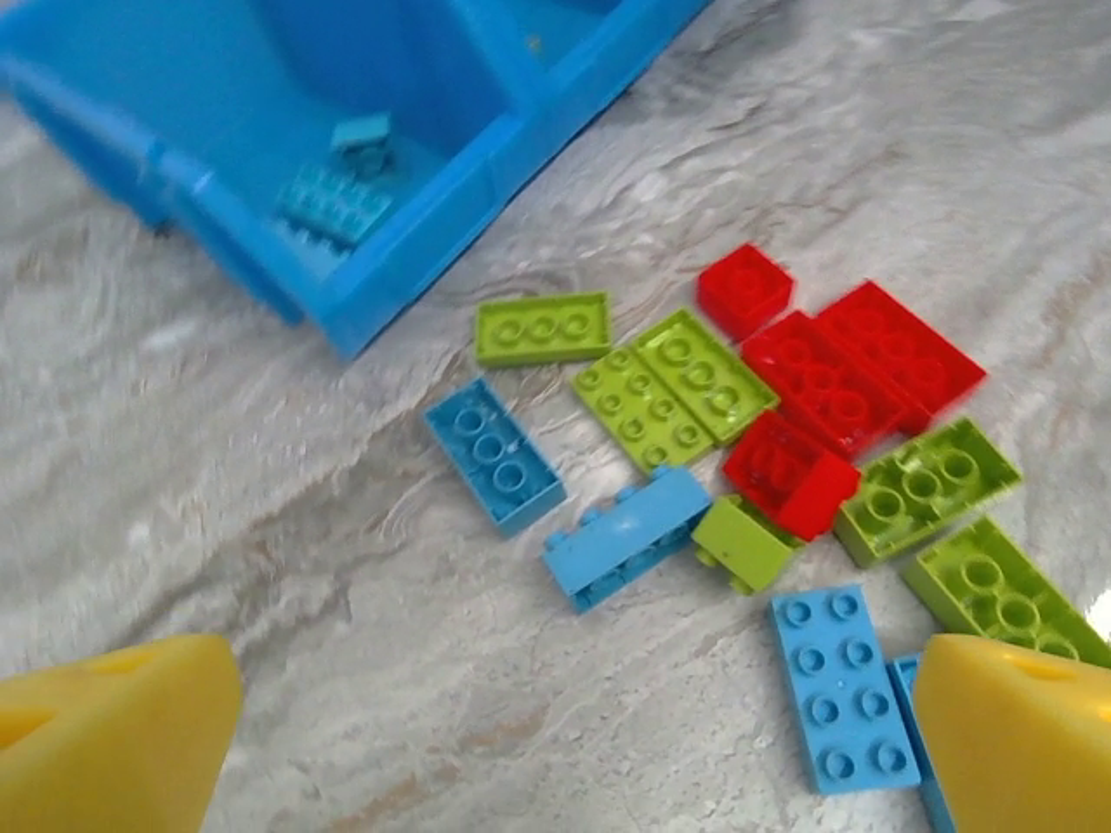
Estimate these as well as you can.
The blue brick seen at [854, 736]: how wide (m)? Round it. 0.03m wide.
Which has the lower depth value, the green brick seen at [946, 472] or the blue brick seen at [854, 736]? That would be the blue brick.
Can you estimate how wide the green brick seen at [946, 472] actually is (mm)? Maybe 34mm.
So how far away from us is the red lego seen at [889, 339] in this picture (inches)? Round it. Estimated at 11in.
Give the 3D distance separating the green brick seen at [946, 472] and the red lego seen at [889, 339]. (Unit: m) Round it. ~0.06m
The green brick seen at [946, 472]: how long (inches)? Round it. Best guess, 3in.
